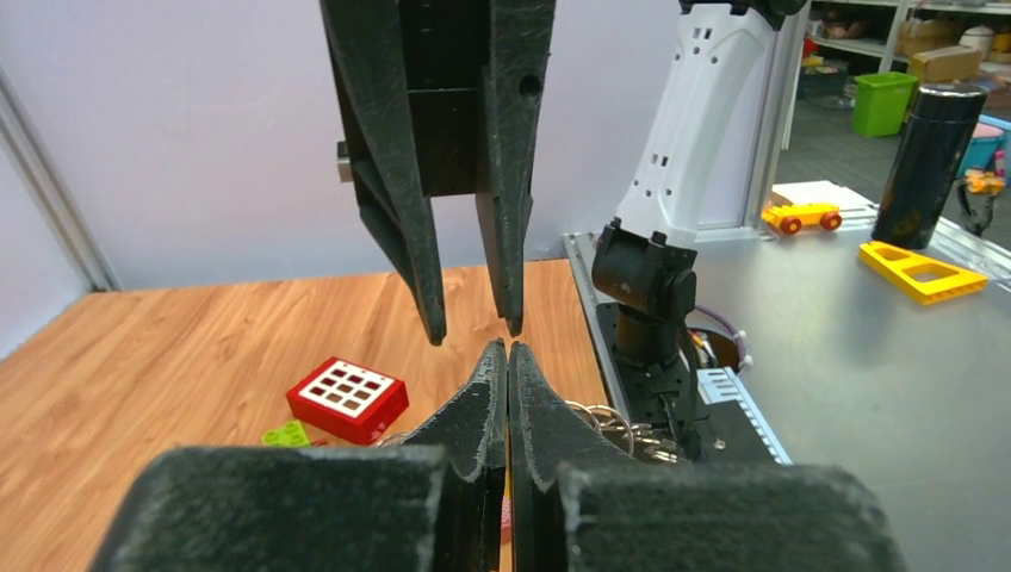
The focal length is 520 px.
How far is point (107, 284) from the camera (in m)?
0.797
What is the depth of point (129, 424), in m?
0.510
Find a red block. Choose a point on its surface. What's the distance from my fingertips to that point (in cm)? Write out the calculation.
Where the fingertips would meet: pixel (510, 351), depth: about 14.9 cm
Red block: pixel (348, 399), depth: about 47.6 cm
Ahead = object depth - fingertip depth = 47.6 - 14.9 = 32.7 cm
Right of the fingertips: about -15.2 cm
Down from the fingertips: about 8.4 cm
Distance = sqrt(ahead^2 + right^2 + down^2) = sqrt(32.7^2 + (-15.2)^2 + 8.4^2) = 37.0 cm
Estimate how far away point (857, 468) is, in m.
0.416
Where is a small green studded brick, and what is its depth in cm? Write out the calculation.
Position in the image: (292, 434)
Edges: (264, 433), (305, 433)
Size in the image = 305 - 264 = 41 px
True size: about 3.5 cm
Distance = focal length * true size / size in the image = 520 * 3.5 / 41 = 44.4 cm
